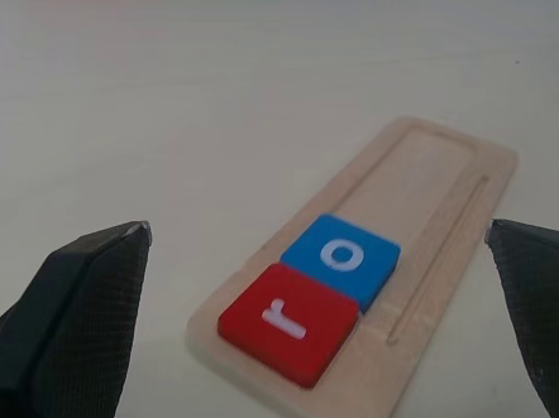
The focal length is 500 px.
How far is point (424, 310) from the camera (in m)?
0.154
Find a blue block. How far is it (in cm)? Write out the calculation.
Position in the image: (345, 258)
Opposite edges: (305, 232), (384, 281)
Apparent size = sqrt((384 - 305)^2 + (281 - 232)^2) = 93 px
Physical size: about 3.2 cm
Distance from the camera = focal length * physical size / apparent size = 500 * 3.2 / 93 = 17.2 cm
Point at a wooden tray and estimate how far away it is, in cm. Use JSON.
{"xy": [424, 186], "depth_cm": 20.7}
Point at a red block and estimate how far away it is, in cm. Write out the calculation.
Position in the image: (292, 322)
Opposite edges: (244, 292), (336, 349)
Apparent size = sqrt((336 - 244)^2 + (349 - 292)^2) = 108 px
Physical size: about 3.2 cm
Distance from the camera = focal length * physical size / apparent size = 500 * 3.2 / 108 = 14.8 cm
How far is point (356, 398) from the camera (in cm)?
12.8
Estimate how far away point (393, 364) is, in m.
0.137
